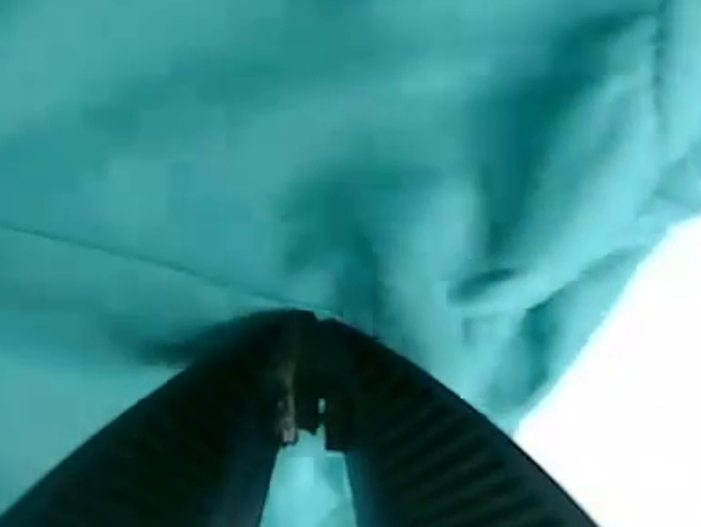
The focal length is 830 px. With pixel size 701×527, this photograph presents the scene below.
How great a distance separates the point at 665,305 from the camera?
5.24 inches

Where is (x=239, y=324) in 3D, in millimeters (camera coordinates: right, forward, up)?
(-17, 128, -9)

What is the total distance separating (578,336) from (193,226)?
0.062 meters

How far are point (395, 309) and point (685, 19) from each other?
5.7 cm

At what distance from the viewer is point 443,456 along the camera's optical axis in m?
0.100

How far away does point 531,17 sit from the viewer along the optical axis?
112 mm

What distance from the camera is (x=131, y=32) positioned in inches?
4.43

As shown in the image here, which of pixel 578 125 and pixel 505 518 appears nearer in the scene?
pixel 505 518

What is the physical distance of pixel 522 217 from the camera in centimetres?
11.9

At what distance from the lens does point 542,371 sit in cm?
13.2

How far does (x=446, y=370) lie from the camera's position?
0.129m

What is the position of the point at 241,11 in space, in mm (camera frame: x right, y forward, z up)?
(-15, 112, 35)

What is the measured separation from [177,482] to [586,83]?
0.074m

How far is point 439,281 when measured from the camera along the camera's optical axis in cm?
12.2

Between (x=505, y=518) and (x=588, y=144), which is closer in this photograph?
(x=505, y=518)

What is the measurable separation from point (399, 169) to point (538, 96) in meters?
0.022

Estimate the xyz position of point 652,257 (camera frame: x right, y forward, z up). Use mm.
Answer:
(48, 130, 1)

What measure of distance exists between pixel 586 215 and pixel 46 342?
8.4cm

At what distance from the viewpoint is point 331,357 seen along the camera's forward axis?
0.393 feet

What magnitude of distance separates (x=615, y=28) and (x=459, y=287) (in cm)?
4.2

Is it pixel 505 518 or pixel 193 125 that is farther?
pixel 193 125
